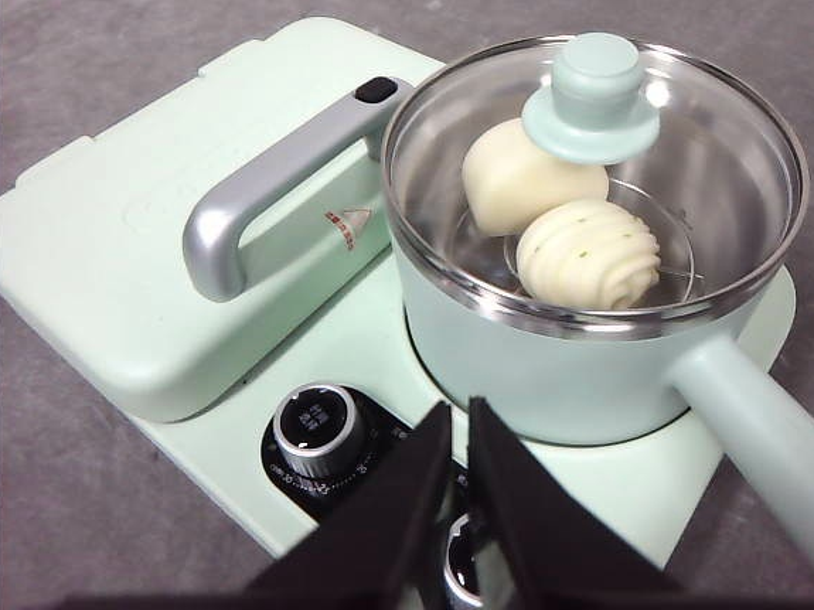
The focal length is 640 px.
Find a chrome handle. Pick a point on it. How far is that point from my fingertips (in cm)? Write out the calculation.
Where the fingertips would meet: at (462, 421), depth ≈ 12.3 cm
Chrome handle: at (245, 193), depth ≈ 26.3 cm
Forward = object depth - fingertip depth = 26.3 - 12.3 = 14.0 cm
Right of the fingertips ≈ -8.8 cm
Down from the fingertips ≈ -6.1 cm
Straight-line distance = √(forward² + right² + down²) = √(14.0² + (-8.8)² + (-6.1)²) = 17.6 cm
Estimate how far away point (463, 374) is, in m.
0.252
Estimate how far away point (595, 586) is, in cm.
6.7
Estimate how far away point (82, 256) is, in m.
0.293
